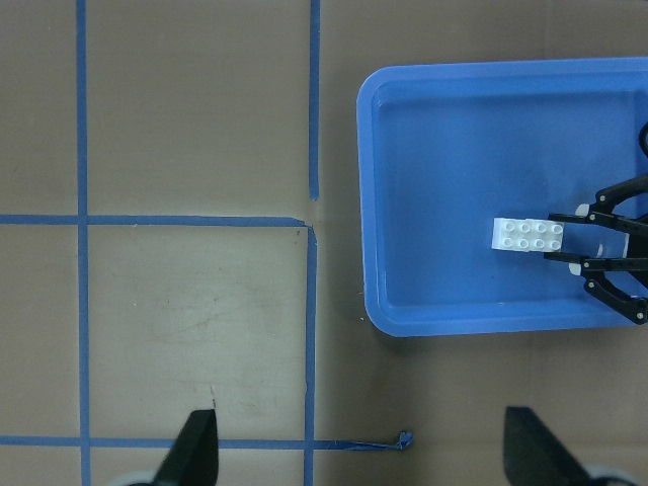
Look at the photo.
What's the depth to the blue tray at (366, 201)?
46 cm.
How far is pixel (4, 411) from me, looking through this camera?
50 cm.
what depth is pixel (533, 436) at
13 cm.
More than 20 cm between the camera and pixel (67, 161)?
Yes.
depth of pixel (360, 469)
51 cm.
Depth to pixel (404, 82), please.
46 cm.
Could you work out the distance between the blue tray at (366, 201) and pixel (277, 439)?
27 cm.
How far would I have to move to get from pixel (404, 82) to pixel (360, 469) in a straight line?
41 cm.
